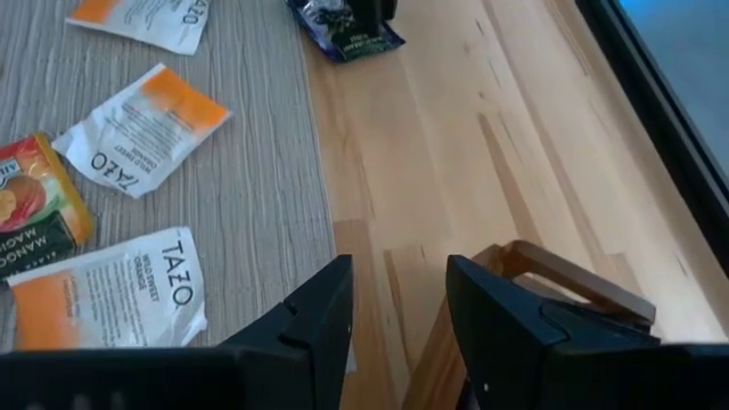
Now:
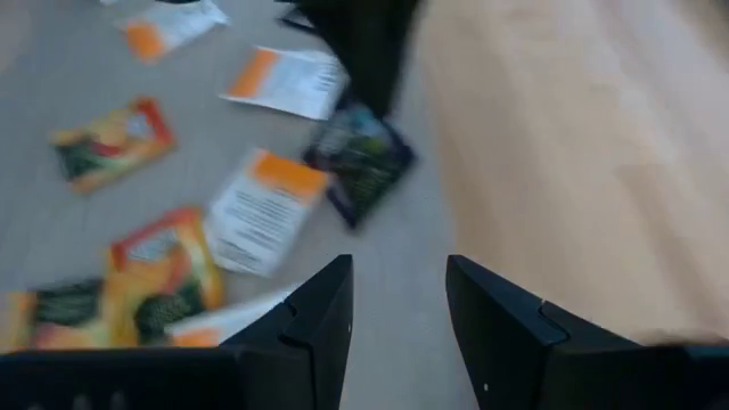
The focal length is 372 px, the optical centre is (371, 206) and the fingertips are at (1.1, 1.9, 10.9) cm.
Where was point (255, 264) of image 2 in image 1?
[128, 183]
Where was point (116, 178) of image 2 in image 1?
out of view
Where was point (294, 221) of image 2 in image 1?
[177, 146]
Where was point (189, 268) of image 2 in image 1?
[42, 201]
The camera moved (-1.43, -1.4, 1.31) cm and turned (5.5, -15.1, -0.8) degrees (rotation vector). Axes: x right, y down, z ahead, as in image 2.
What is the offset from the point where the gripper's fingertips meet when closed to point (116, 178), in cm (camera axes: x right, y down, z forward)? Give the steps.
Same point in image 1: out of view, so can't triangulate
Estimated depth: about 25.9 cm
Right of the camera: about -17.9 cm
Down from the camera: about -2.0 cm
From the fingertips = (right, down, depth) - fingertips = (-17.9, -2.0, 25.9) - (1.1, 1.9, 10.9) = (-19.0, -3.9, 15.0) cm
Would closing now pinch that exact spot? no
